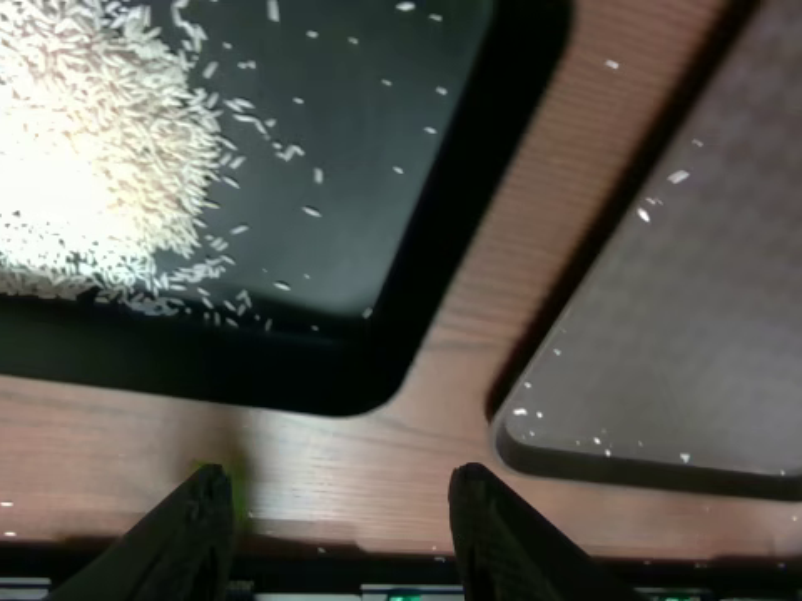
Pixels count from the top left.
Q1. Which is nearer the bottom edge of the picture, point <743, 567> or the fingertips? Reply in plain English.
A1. Point <743, 567> is nearer the bottom of the picture than the fingertips.

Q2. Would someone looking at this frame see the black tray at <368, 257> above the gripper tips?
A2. Yes.

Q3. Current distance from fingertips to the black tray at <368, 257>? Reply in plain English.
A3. From the end effector fingertips to the black tray at <368, 257> it is 6.0in.

